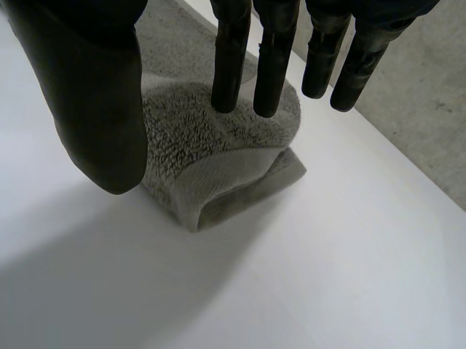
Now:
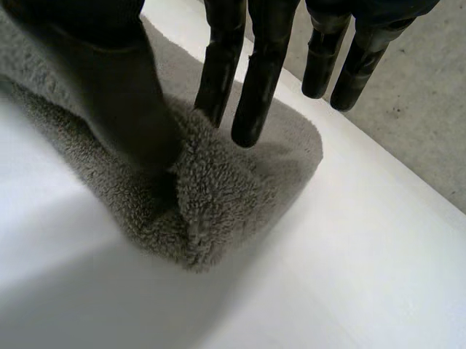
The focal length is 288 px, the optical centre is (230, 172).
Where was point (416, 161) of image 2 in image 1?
[364, 102]
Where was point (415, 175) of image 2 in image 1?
[361, 116]
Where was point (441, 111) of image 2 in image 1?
[389, 50]
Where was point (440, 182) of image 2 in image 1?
[384, 123]
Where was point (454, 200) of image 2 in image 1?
[395, 140]
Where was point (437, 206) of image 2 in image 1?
[375, 143]
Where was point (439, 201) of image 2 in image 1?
[378, 140]
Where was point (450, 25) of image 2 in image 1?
out of view
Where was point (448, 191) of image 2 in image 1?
[390, 132]
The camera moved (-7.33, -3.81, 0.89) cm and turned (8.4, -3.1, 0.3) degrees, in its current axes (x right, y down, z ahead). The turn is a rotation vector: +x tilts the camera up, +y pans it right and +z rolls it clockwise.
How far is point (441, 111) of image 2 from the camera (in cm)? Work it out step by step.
Same point in image 1: (389, 50)
Lens distortion: small
Without the rotation = (389, 50) rotated by (-8.4, 3.1, -0.3) degrees = (401, 93)
Parallax in x = 401 - 441 = -40 px
Pixels from centre = 401 - 230 = 171 px
Depth = (focal length * move right - pixels from centre * move ahead) / parallax = (288 * (-7.33) - 171 * 0.89) / (-40) = (-2111.04 - 152.19) / (-40) = -2263.23 / (-40) = 56.6 cm
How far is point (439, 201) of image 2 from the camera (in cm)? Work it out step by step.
Same point in image 1: (378, 140)
Lens distortion: small
Without the rotation = (378, 140) rotated by (-8.4, 3.1, -0.3) degrees = (397, 181)
Parallax in x = 397 - 439 = -42 px
Pixels from centre = 397 - 230 = 167 px
Depth = (focal length * move right - pixels from centre * move ahead) / parallax = (288 * (-7.33) - 167 * 0.89) / (-42) = (-2111.04 - 148.63) / (-42) = -2259.67 / (-42) = 53.8 cm
